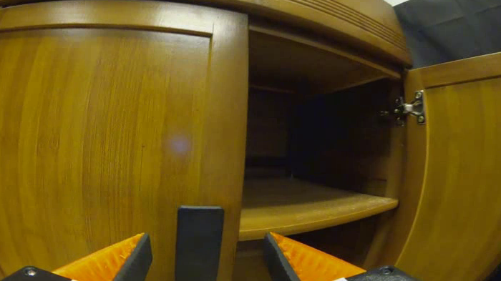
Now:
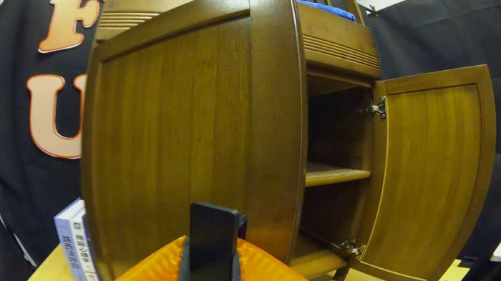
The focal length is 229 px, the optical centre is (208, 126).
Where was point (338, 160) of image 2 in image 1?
[352, 183]
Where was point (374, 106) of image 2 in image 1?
[407, 106]
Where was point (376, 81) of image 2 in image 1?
[406, 69]
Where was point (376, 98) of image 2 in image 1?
[408, 93]
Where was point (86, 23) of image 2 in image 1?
hidden
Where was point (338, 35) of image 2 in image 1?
[354, 1]
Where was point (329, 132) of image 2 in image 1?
[339, 143]
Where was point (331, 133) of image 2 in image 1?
[342, 144]
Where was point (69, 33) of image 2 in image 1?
hidden
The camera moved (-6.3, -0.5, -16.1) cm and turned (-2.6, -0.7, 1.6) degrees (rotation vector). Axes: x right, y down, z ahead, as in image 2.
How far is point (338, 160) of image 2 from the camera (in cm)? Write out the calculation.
In image 1: (352, 183)
Lens distortion: too large to triangulate
Depth by eye ≈ 51.1 cm
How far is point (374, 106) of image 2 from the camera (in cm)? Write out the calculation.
In image 1: (407, 106)
Lens distortion: too large to triangulate
Depth by eye ≈ 38.9 cm
